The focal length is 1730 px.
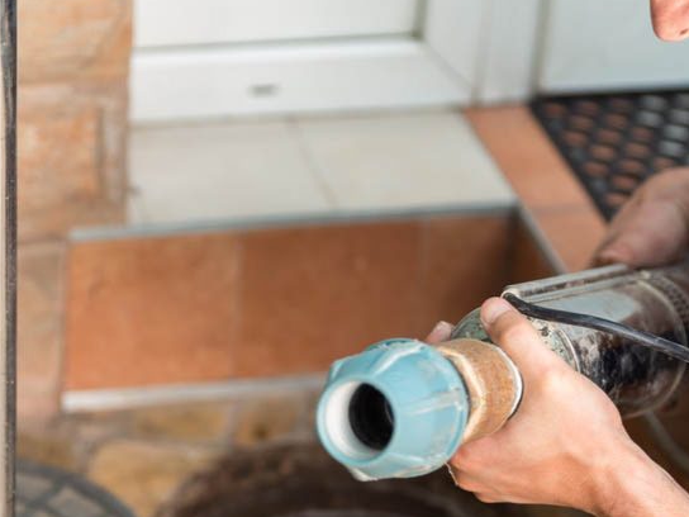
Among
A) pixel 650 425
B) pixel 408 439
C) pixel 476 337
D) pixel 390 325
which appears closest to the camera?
pixel 408 439

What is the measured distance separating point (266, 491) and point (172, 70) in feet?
1.90

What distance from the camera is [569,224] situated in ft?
7.21

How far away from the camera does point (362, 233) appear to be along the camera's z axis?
2178 mm

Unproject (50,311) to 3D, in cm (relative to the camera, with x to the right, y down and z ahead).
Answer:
(-35, 6, 207)

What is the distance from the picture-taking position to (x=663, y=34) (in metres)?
1.26

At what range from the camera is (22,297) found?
204 cm

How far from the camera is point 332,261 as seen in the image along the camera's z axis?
2.18 metres

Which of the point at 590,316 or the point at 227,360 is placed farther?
the point at 227,360

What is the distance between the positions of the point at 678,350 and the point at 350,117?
3.80 ft

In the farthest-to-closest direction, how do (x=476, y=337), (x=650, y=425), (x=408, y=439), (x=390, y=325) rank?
(x=390, y=325), (x=650, y=425), (x=476, y=337), (x=408, y=439)

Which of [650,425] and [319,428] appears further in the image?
[650,425]

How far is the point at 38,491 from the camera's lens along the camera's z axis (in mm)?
1971

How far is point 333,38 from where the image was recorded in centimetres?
240

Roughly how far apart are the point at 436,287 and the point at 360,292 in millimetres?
104

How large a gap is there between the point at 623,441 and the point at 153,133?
48.1 inches

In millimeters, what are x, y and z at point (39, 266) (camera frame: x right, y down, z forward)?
(-358, 10, 2035)

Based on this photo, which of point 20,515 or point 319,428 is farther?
point 20,515

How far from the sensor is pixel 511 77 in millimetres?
2486

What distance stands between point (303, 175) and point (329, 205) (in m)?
0.09

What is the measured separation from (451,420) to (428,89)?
4.54 ft

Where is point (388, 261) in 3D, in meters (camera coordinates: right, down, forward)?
(0.06, 0.00, 2.21)

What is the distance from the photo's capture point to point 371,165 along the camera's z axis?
91.0 inches
